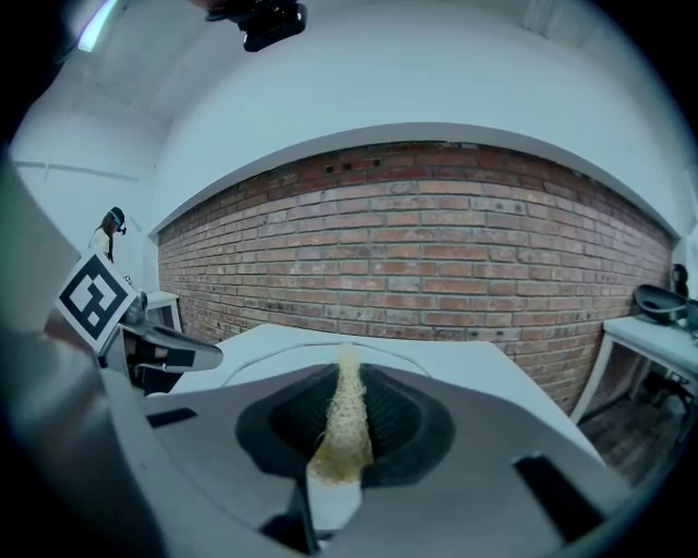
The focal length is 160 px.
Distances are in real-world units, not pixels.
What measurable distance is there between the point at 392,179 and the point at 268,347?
694 mm

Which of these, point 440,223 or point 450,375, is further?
point 440,223

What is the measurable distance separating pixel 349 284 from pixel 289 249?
30.7 centimetres

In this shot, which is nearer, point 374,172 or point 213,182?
point 374,172

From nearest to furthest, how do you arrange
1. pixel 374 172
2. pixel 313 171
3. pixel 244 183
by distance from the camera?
pixel 374 172 < pixel 313 171 < pixel 244 183

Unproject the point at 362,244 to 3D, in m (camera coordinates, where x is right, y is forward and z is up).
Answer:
(0.044, 0.590, 0.137)

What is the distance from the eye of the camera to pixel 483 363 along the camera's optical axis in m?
0.309

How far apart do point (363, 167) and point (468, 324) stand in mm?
703

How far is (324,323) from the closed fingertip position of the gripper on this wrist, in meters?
0.574

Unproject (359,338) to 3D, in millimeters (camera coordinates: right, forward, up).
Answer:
(27, 496, -176)

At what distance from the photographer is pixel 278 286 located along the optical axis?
0.709 m

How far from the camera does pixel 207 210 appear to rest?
2.769 ft

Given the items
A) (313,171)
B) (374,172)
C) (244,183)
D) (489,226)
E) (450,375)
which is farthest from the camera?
(244,183)

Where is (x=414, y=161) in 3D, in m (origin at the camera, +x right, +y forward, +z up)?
(0.237, 0.506, 0.445)

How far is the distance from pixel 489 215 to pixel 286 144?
0.781 meters

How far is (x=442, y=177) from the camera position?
0.487m

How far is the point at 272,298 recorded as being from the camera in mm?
726

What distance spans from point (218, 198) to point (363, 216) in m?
0.945

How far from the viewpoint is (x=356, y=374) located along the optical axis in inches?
4.11

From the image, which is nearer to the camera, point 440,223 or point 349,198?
point 440,223

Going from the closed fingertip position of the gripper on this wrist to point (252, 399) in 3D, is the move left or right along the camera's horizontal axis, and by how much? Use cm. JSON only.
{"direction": "left", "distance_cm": 3.4}

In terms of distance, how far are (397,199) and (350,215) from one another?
18.0 cm

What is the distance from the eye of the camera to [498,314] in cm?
47.1

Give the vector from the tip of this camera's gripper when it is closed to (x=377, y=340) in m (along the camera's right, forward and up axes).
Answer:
(0.089, 0.370, -0.124)

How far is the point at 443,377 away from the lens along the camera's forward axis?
0.289m

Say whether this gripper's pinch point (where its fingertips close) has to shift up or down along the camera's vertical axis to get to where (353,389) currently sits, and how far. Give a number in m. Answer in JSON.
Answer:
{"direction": "down", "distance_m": 0.018}

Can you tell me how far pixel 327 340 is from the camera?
19.06 inches
